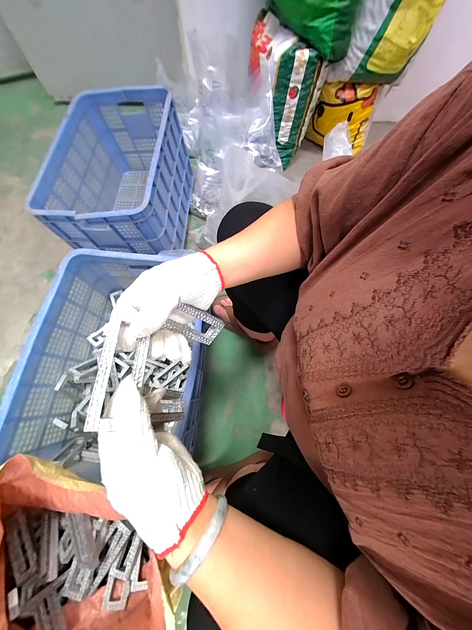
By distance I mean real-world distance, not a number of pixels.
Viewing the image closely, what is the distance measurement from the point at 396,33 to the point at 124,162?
1.054 meters

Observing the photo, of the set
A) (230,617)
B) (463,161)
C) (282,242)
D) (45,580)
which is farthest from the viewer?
(45,580)

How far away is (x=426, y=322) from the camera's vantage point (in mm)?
146

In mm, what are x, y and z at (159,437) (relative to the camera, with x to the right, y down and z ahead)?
(-83, 133, 234)

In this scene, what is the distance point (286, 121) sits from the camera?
89.3 cm

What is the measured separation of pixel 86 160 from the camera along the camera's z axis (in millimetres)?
758

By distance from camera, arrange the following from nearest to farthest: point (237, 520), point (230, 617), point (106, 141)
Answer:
point (230, 617)
point (237, 520)
point (106, 141)

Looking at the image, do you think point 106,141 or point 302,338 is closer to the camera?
point 302,338

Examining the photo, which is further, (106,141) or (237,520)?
(106,141)

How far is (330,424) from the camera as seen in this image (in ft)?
0.616

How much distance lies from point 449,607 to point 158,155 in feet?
2.767

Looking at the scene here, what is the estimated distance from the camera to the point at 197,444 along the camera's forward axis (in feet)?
2.125

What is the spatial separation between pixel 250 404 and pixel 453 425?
62.0 cm

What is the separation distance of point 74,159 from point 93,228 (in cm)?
31.0

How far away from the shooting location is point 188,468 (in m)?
0.208

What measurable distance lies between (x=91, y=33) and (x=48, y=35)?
0.590ft

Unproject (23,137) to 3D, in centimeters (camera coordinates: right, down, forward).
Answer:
(-100.2, -83.2, 103.6)

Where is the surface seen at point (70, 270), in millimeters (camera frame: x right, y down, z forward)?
(-409, -108, 539)

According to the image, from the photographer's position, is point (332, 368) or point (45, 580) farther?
point (45, 580)

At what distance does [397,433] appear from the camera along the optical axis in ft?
0.489

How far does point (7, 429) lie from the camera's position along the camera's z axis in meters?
0.421

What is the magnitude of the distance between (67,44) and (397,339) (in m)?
1.620

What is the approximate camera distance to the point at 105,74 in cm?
102.5
